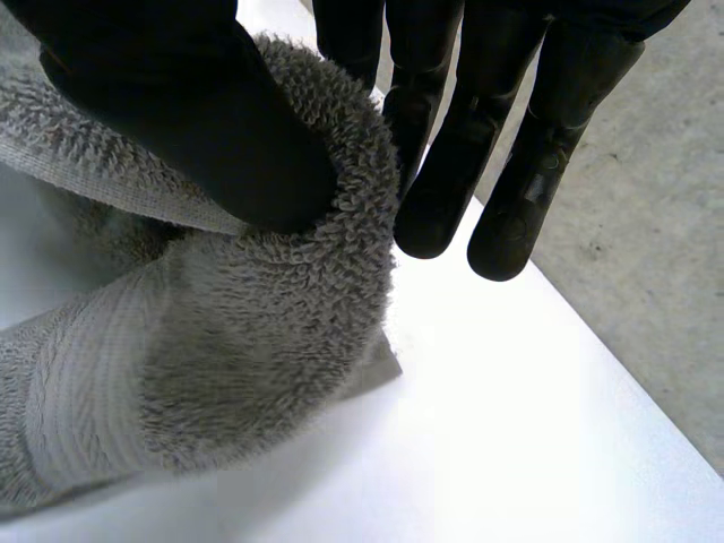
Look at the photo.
Measured from the camera, the surface at 598,275 is 58.7 cm away.
In this image, the depth of the surface at 595,416 is roughly 47.3 cm.
From the look of it, the surface at 722,321 is 51.1 cm from the camera.
From the lens, the surface at 723,351 is about 51.5 cm away.
Along the camera's viewing axis, the surface at 721,293 is 50.7 cm out.
Relative to the camera, the surface at 683,285 sits at a depth of 52.9 cm.
